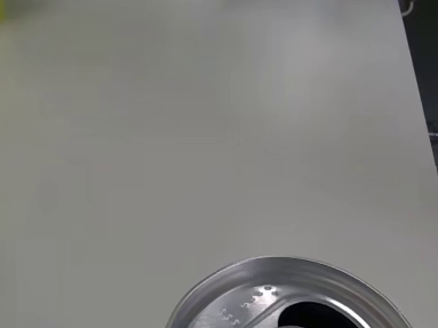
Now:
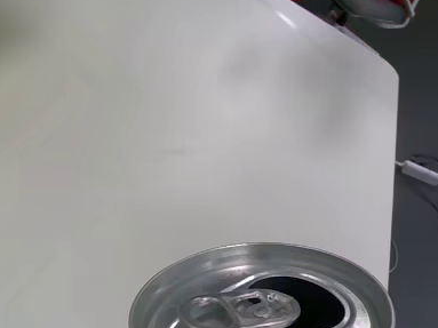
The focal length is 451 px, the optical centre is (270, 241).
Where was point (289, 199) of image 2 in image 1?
[302, 67]
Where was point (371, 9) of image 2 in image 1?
hidden
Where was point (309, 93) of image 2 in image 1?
[305, 8]
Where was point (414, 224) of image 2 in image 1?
out of view
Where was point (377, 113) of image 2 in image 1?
[379, 13]
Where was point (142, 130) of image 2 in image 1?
[152, 43]
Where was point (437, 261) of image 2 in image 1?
out of view
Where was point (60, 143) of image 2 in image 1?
[81, 55]
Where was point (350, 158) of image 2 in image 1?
[358, 40]
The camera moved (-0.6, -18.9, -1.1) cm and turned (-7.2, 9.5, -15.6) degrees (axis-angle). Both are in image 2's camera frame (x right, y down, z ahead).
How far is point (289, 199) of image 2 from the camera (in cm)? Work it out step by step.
Match in image 1: (302, 67)
Lens distortion: small
Corrected for the turn = (302, 67) rotated by (7.2, -9.5, 15.6) degrees = (284, 6)
Shift in y = 6 - 199 = -193 px
Pixels from centre = 6 - 241 = -235 px
Depth = (focal length × move down - pixels from centre × move ahead) / shift = (451 × (-18.9) - (-235) × (-1.1)) / (-193) = (-8523.9 - 258.5) / (-193) = -8782.4 / (-193) = 45.5 cm
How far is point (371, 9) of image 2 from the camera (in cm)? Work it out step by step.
Match in image 1: hidden, so can't triangulate
Depth ≈ 214.0 cm
